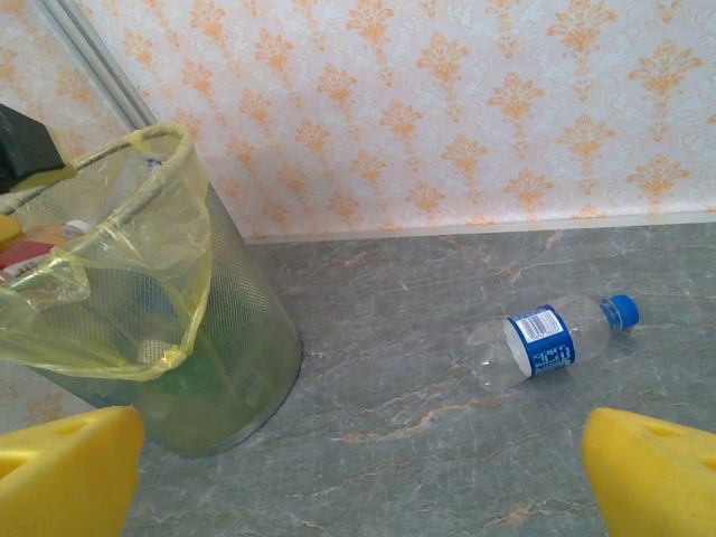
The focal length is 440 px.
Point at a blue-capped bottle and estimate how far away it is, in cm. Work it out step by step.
Pixel: (512, 349)
Edge pixels: (471, 364), (637, 307)
Span in pixels = sqrt((637 - 471)**2 + (364 - 307)**2) = 176 px
Real span ~ 15.7 cm
Distance = focal length * real span / span in pixels = 440 * 15.7 / 176 = 39.2 cm
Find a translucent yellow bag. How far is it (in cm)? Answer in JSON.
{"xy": [113, 304], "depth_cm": 31.2}
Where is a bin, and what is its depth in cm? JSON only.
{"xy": [152, 313], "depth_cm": 33.5}
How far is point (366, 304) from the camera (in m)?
0.571
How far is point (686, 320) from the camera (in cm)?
40.0
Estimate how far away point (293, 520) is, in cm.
39.5
